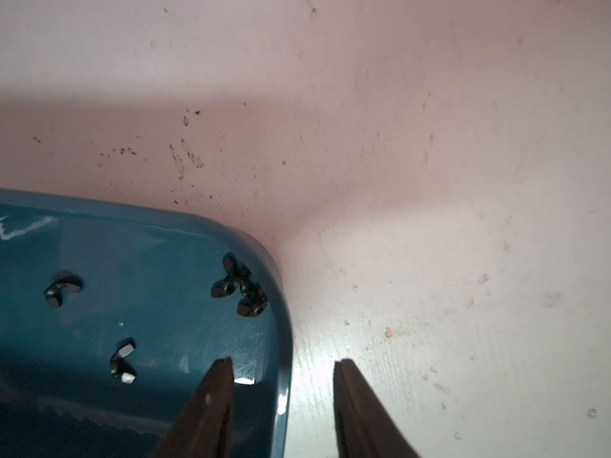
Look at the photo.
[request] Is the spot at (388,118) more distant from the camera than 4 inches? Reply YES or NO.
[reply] YES
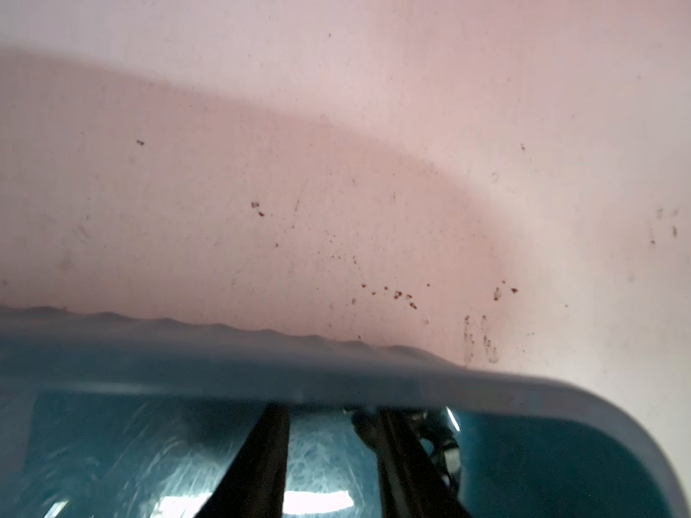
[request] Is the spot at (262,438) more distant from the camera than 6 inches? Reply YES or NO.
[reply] NO
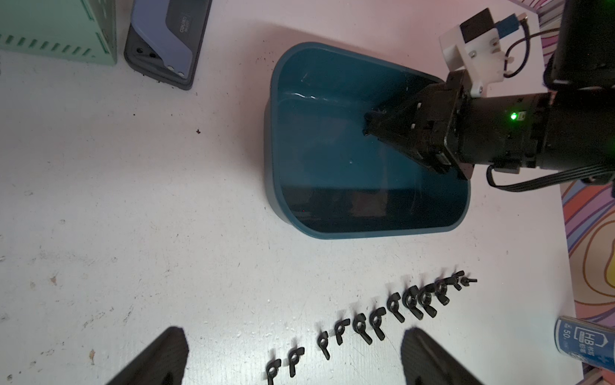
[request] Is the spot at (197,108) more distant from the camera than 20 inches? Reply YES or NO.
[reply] NO
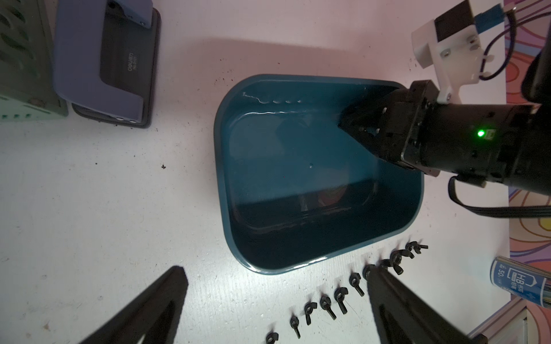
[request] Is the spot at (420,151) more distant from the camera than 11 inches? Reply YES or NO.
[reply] NO
